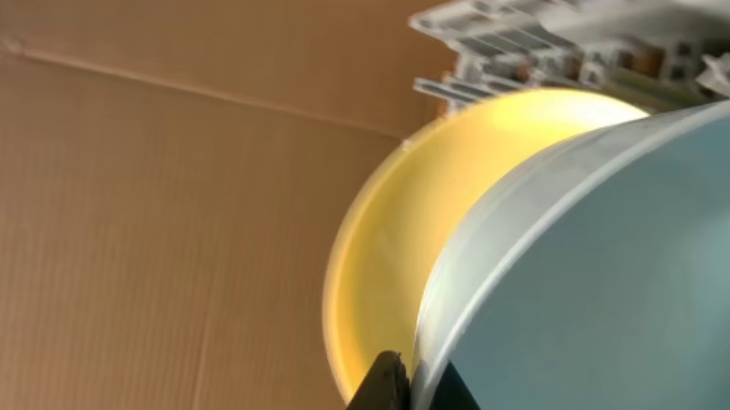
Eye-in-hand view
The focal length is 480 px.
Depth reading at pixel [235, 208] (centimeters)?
49.7 centimetres.
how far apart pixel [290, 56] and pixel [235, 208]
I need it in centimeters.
16.5 centimetres.
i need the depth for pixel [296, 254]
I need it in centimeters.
52.5 centimetres.
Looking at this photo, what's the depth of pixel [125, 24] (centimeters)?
44.3 centimetres.
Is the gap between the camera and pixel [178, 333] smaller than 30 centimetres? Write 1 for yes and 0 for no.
0
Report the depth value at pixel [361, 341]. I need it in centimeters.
20.5 centimetres.
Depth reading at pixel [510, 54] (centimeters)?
40.3 centimetres.
